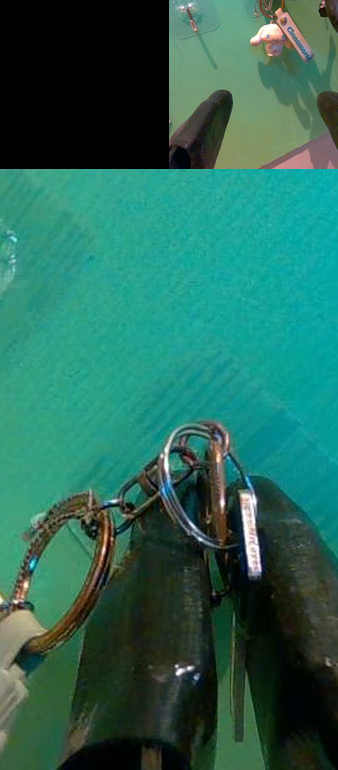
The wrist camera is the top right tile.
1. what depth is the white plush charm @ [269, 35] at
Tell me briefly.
6.9 in.
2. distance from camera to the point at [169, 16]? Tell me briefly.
The point at [169, 16] sits about 6.3 in away.
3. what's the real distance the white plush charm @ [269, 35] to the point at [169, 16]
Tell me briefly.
About 4.4 in apart.
